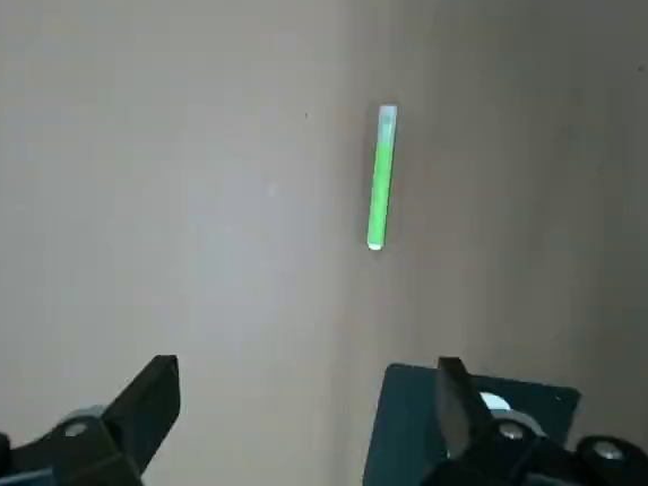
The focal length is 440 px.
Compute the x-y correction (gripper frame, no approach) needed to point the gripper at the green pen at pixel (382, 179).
right: 1.9 inches / up: 2.2 inches
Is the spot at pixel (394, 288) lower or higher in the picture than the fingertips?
higher
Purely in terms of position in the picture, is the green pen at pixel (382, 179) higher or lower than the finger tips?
higher
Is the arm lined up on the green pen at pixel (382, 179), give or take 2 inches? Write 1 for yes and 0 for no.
0
